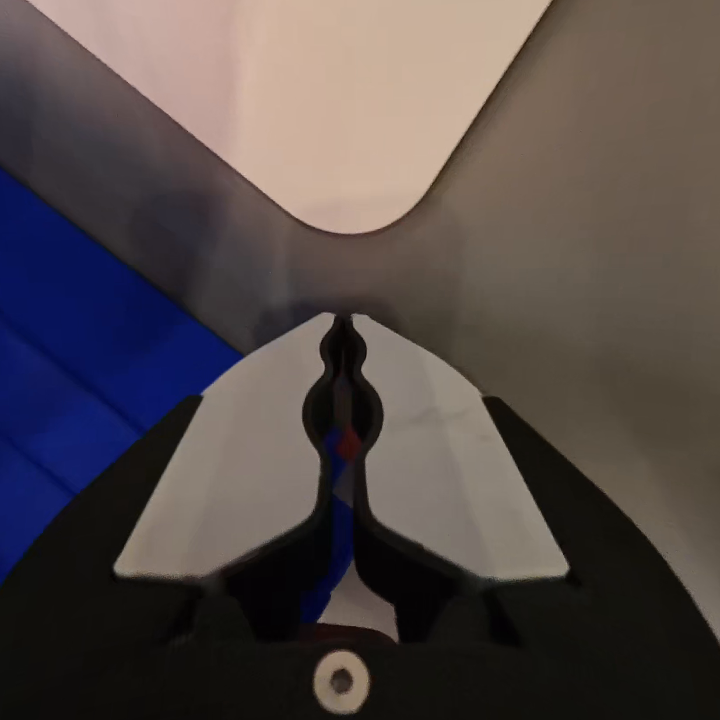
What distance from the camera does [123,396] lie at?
14.8 centimetres

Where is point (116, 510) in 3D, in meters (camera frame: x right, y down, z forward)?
(-0.037, 0.023, 0.070)

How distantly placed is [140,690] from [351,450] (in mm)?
123

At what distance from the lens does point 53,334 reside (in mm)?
151

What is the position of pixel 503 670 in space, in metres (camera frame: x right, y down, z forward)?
(0.015, 0.033, 0.051)

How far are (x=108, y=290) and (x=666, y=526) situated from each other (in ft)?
0.64

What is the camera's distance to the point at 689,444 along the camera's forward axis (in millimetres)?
114

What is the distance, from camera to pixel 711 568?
131mm

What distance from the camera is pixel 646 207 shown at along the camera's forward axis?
91mm

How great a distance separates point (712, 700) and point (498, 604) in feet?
0.08

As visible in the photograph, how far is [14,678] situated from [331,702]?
3.6 centimetres

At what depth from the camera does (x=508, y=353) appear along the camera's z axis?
0.406ft

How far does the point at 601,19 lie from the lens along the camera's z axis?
7.8cm

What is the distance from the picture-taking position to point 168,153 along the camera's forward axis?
141 millimetres

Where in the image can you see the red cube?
[349,445]
